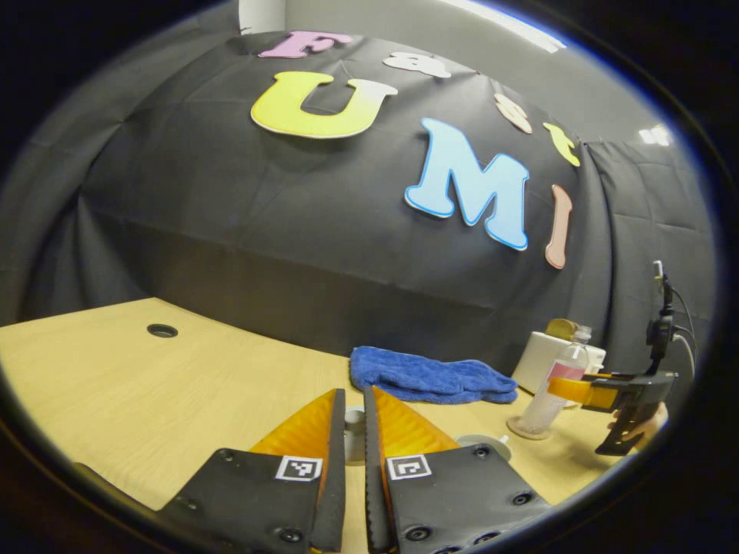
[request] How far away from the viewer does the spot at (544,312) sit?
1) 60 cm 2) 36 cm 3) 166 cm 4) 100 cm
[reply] 1)
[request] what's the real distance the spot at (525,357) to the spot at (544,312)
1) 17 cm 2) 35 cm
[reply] 1)
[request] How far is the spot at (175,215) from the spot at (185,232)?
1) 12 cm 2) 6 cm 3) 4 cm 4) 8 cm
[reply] 2)
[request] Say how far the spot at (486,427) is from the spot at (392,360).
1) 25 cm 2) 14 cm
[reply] 1)
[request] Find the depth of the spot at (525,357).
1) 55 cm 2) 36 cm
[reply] 1)
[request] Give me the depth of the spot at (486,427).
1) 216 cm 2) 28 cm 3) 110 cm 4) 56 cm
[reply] 2)
